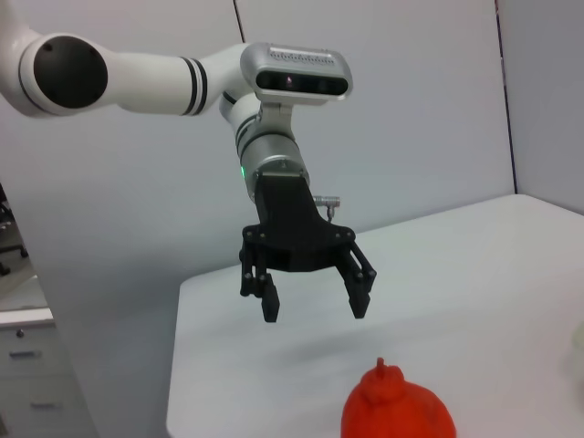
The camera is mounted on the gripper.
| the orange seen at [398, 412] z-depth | 15.3 in |
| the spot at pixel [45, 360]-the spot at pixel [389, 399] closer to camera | the spot at pixel [389, 399] |
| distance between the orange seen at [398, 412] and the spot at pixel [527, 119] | 25.2 in |
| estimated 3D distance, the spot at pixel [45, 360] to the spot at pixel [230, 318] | 39.4 in |
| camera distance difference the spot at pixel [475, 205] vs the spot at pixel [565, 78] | 7.0 in |
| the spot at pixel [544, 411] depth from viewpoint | 17.3 in |
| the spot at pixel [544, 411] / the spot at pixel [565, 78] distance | 20.0 in |
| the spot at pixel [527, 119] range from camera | 34.6 in |
